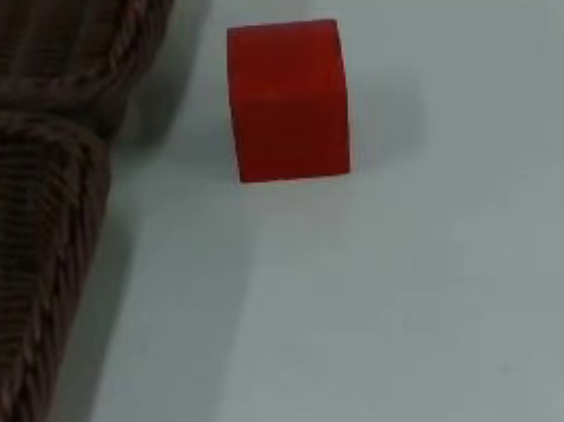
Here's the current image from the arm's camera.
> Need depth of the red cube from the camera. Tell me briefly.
Roughly 548 millimetres.
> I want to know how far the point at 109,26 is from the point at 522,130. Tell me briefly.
Roughly 207 millimetres.
